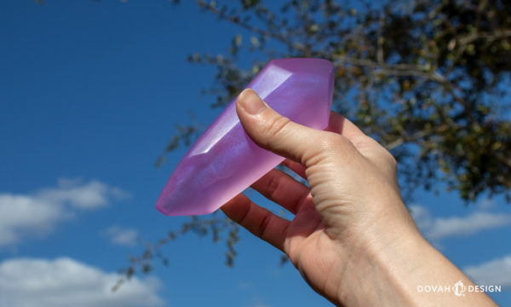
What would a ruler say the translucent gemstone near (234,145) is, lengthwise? Approximately 140 millimeters
